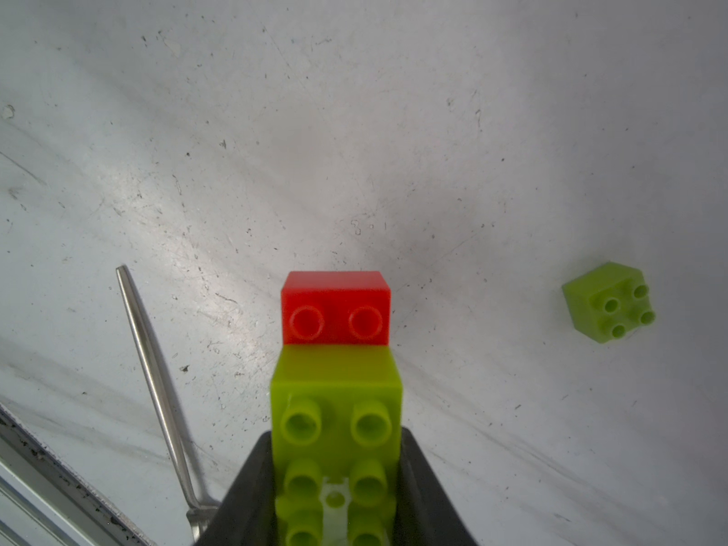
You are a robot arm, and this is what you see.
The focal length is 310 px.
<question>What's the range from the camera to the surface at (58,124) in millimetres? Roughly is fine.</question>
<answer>about 143 millimetres</answer>
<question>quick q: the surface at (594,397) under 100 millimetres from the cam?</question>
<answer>no</answer>
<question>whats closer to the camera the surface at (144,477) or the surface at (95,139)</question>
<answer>the surface at (95,139)</answer>
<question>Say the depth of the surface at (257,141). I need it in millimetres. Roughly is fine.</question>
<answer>about 157 millimetres</answer>
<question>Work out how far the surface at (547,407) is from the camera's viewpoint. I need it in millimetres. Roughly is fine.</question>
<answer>about 221 millimetres</answer>
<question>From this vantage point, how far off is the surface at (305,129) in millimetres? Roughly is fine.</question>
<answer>about 158 millimetres</answer>
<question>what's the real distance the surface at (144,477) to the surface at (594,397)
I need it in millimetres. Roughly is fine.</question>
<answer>about 316 millimetres</answer>
